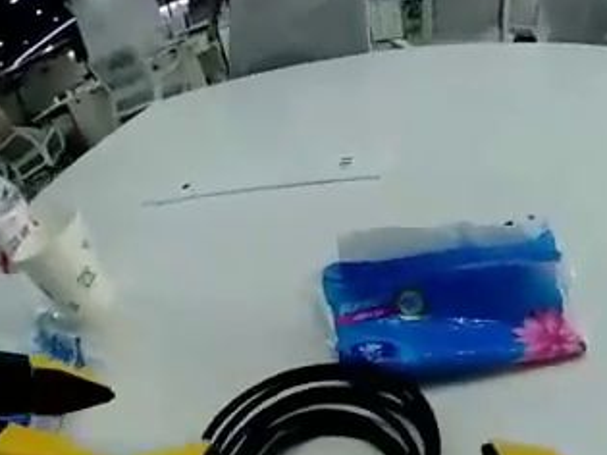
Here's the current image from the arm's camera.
**So how far away from us is the bottle at <0, 218> in this picture? [millimeters] Leave out the unit.**
295

**Any idea how far the paper cup at <79, 265> is from the blue tissue pack at <455, 307>? [millimeters] Leave out the unit.**
290

**Who's farther from the camera here, the point at <64, 135> or the paper cup at <79, 265>?**
point at <64, 135>

